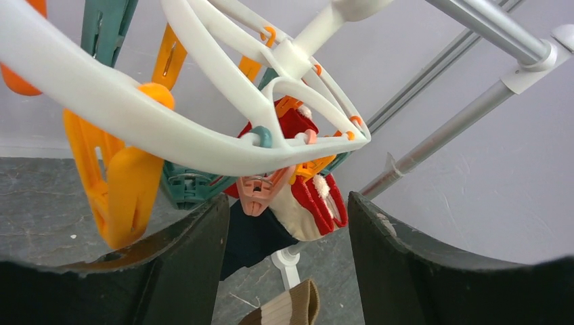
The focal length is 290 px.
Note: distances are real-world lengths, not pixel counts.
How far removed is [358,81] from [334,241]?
39.6cm

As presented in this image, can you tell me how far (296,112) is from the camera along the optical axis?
246 millimetres

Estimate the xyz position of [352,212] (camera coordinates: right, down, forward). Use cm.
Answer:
(2.8, 2.3, 13.5)

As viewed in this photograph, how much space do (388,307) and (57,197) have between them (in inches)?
22.67

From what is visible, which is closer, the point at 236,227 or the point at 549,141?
the point at 236,227

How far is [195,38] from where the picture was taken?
0.11 m

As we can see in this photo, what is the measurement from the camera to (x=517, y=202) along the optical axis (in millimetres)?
558

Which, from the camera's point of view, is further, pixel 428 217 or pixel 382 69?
pixel 428 217

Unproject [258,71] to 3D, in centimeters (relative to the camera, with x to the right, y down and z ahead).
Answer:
(-2.2, -5.9, 18.8)

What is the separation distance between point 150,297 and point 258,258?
25.9 centimetres

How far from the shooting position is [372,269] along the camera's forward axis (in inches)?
4.05

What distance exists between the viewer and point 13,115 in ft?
1.49

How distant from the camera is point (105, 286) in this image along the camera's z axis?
5.0 cm

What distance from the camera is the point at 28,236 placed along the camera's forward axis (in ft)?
1.43

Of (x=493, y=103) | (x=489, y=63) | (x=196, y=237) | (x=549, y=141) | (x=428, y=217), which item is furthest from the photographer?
(x=428, y=217)

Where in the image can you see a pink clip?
(260, 193)

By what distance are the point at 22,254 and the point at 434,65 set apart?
83.9 cm

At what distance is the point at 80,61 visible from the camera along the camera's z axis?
71mm
